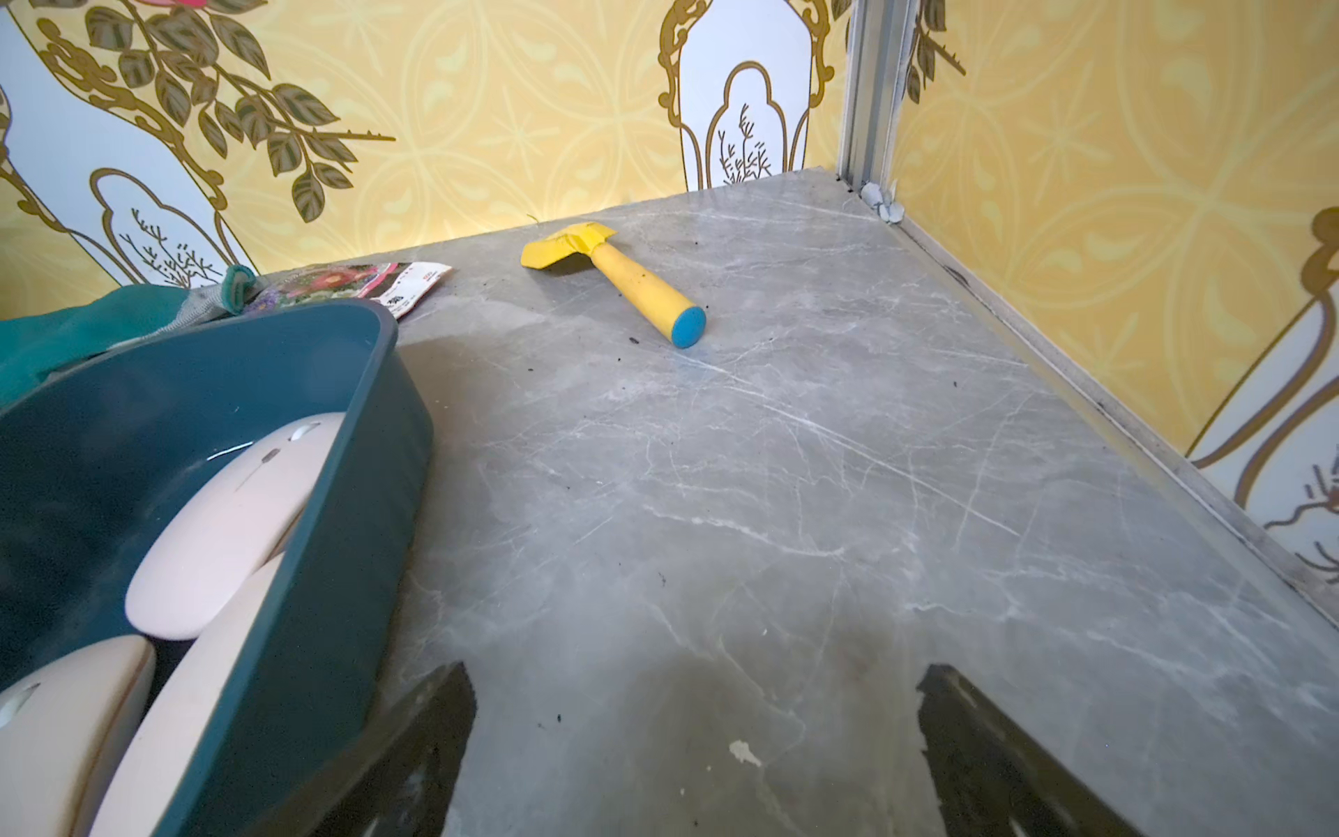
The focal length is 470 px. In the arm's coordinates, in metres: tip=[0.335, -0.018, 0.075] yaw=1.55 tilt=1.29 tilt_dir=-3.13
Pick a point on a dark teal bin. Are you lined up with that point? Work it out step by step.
Dark teal bin: at (188, 399)
Where the gripper would land if it went straight down: (704, 777)
Gap right in the image ~ -0.257 m
Gap up in the image ~ 0.148 m
Image right, in the arm's axes = (cos(yaw), sin(yaw)) = (cos(1.55), sin(1.55)) = (0.021, 1.000)
Image up, in the arm's axes = (-sin(yaw), cos(yaw)) = (-1.000, 0.021)
Move = gap right * image right + gap up * image up = -0.257 * (0.021, 1.000) + 0.148 * (-1.000, 0.021) = (-0.153, -0.254) m
Target = tip + move = (0.335, -0.018) + (-0.153, -0.254) = (0.182, -0.272) m
Length of the move = sqrt((-0.153)**2 + (-0.254)**2) = 0.297 m
Lined up (within 0.02 m)? 0.297 >= 0.02, so no
